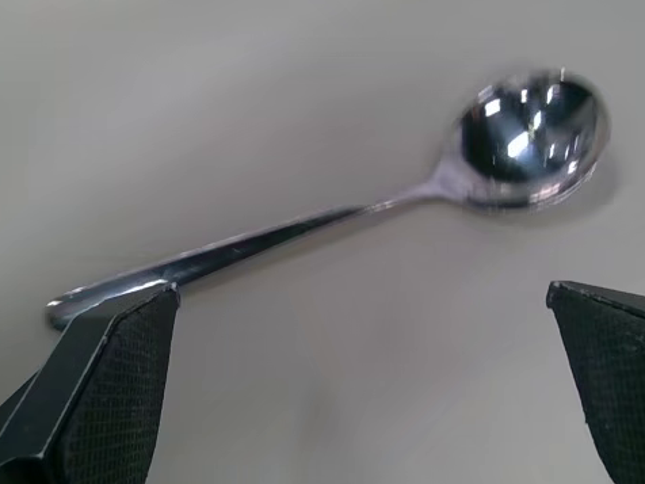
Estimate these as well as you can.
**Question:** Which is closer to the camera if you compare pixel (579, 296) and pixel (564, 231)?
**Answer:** Pixel (579, 296)

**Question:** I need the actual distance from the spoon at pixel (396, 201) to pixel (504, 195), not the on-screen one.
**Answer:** About 3.5 cm

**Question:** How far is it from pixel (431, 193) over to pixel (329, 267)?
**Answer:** About 4.4 cm

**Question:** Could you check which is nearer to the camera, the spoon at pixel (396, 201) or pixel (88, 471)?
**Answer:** Pixel (88, 471)

